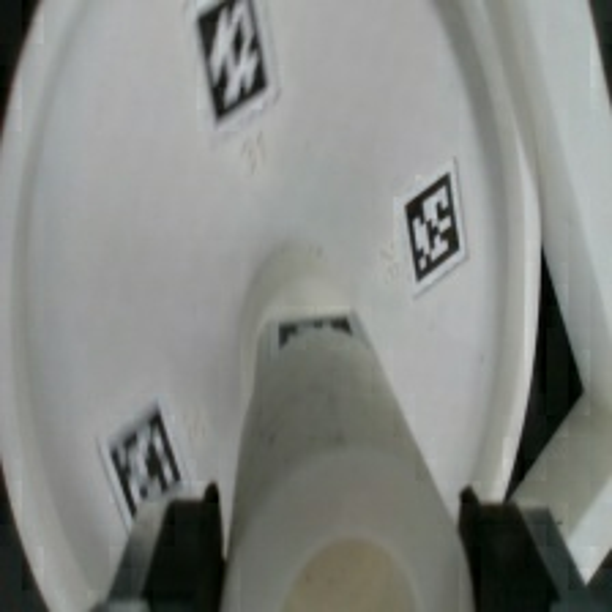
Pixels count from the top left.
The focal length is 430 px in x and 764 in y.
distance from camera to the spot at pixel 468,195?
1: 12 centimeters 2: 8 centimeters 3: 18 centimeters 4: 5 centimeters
3
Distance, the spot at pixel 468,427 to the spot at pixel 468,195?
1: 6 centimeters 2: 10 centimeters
1
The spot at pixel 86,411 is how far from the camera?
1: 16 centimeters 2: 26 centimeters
1
